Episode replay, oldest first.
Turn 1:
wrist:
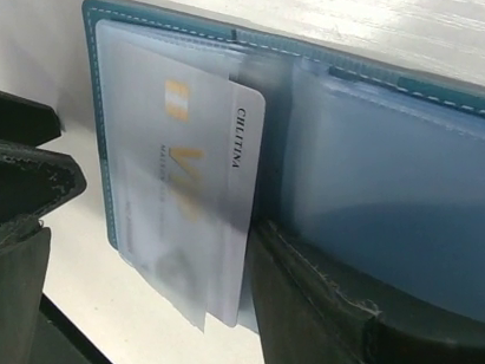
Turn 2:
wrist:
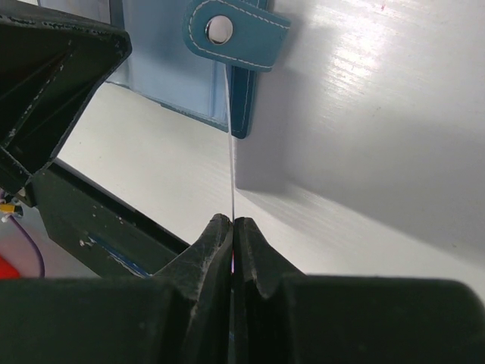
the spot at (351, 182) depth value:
15.4 centimeters
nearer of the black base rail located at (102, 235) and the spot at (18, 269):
The black base rail located at (102, 235)
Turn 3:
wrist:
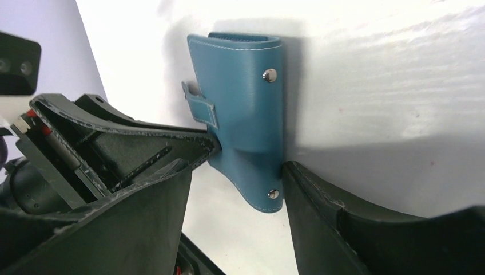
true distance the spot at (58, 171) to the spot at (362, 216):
17.9 centimeters
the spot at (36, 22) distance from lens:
56.1 centimeters
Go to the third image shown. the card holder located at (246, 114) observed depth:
13.9 centimeters
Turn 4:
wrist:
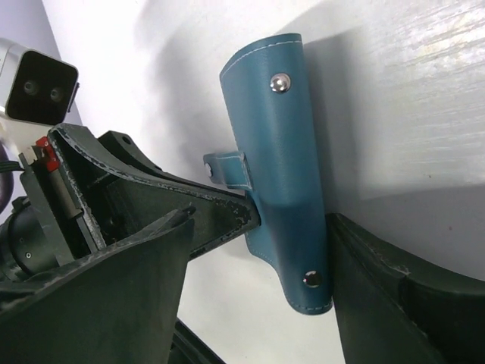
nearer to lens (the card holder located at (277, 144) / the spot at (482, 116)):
The spot at (482, 116)
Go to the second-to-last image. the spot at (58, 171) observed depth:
16.0 centimeters
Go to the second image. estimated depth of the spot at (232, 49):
11.9 centimeters
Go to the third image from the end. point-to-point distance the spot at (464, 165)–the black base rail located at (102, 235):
31.8 centimeters
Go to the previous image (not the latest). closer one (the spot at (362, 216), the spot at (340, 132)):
The spot at (362, 216)
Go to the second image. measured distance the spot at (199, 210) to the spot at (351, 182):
11.1 centimeters
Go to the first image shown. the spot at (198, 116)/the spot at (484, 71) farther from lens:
The spot at (198, 116)
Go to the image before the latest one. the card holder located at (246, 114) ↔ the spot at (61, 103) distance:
13.0 centimeters
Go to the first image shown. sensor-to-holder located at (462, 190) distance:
10.9 centimeters
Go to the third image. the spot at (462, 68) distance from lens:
7.8 centimeters
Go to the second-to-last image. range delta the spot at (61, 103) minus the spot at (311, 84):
4.4 centimeters
